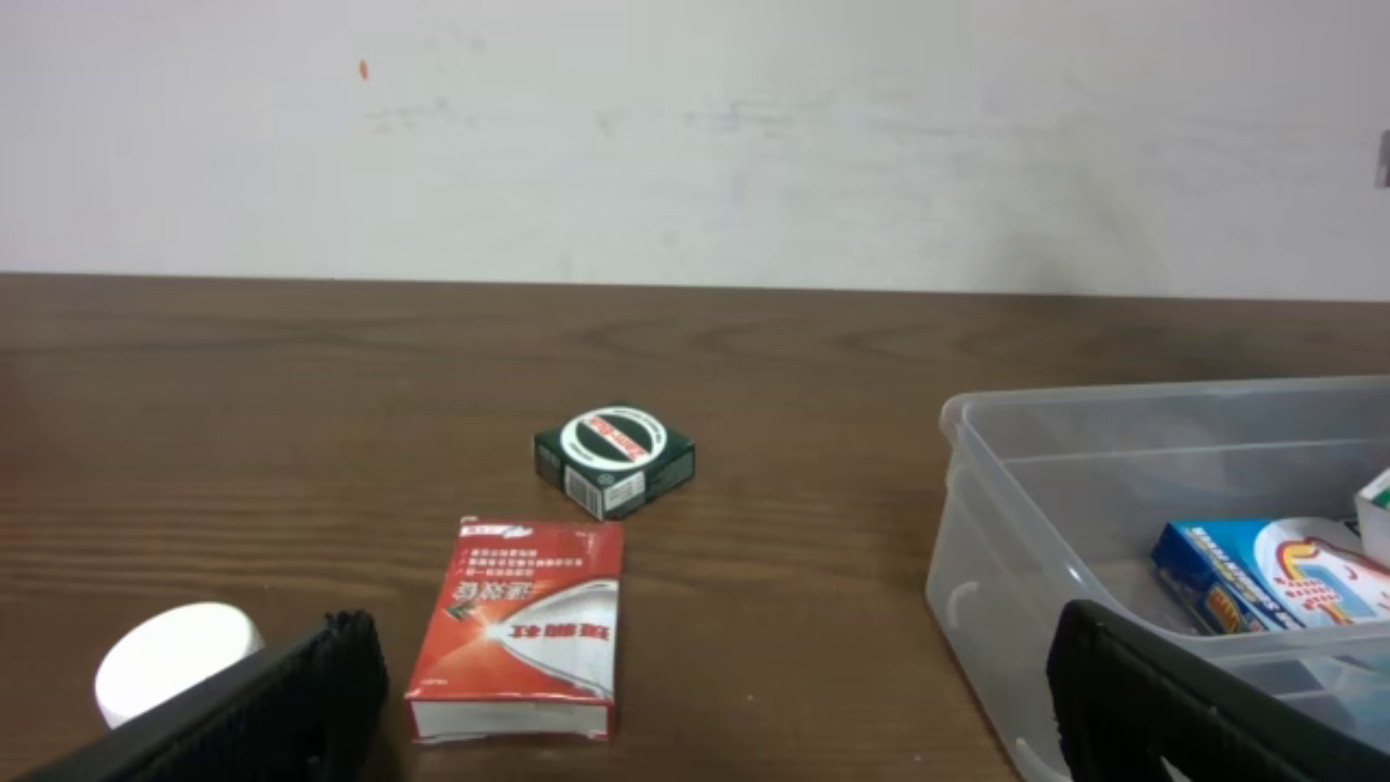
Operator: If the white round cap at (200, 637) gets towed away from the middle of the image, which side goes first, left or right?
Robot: Left.
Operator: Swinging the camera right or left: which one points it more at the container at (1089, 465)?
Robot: Right.
